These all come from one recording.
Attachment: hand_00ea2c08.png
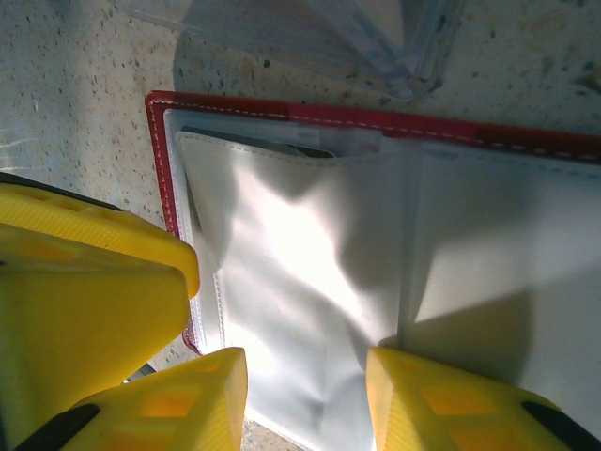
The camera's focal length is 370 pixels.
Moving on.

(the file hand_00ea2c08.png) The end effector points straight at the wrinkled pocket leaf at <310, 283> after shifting 0 centimeters to the right and 2 centimeters up.
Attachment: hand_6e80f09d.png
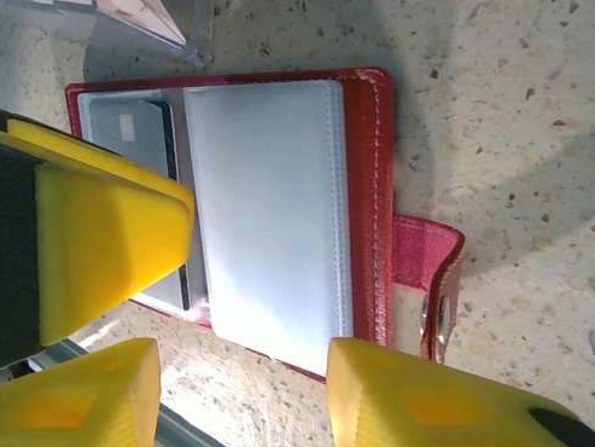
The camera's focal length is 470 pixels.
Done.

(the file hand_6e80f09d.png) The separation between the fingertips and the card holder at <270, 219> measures 7 centimeters.
